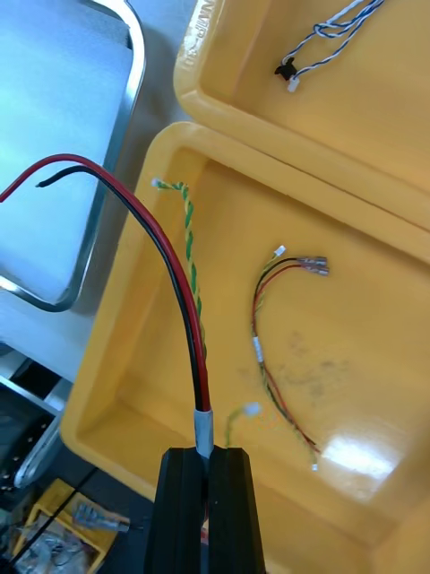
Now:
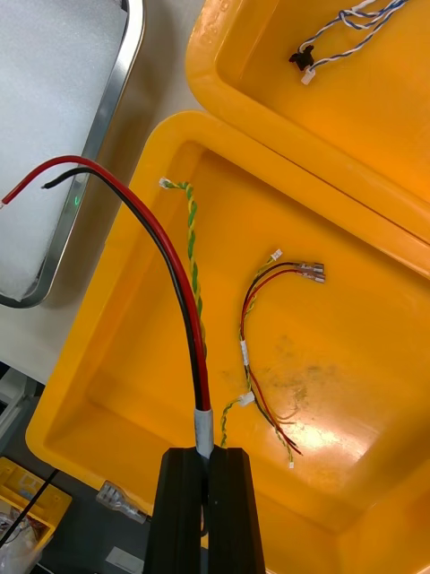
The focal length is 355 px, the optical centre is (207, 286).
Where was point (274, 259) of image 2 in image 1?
[278, 255]
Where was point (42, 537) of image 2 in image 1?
[93, 562]
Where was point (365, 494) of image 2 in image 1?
[397, 502]
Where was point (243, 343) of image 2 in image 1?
[256, 339]
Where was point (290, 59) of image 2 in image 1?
[276, 72]
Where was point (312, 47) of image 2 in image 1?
[292, 58]
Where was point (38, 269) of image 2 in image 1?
[69, 277]
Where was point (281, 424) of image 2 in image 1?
[300, 423]
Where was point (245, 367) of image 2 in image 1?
[260, 364]
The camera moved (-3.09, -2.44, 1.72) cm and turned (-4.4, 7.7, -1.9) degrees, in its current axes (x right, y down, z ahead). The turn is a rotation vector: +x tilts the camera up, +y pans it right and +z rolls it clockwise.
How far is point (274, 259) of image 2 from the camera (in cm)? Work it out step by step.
Match in image 1: (278, 255)
Lens distortion: small
Without the rotation = (278, 255) rotated by (4.4, -7.7, 1.9) degrees = (231, 230)
Parallax in x = 231 − 274 = -43 px
Pixels from centre = 231 − 207 = 24 px
Depth = (focal length × move right − pixels from centre × move ahead) / parallax = (355 × (-3.09) − 24 × 1.72) / (-43) = (-1096.95 − 41.28) / (-43) = -1138.23 / (-43) = 26.5 cm
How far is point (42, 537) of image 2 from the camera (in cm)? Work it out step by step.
Match in image 1: (93, 562)
Lens distortion: small
Without the rotation = (93, 562) rotated by (4.4, -7.7, 1.9) degrees = (37, 529)
Parallax in y = 529 − 537 = -8 px, too small to triangulate
Depth ≈ 158.1 cm
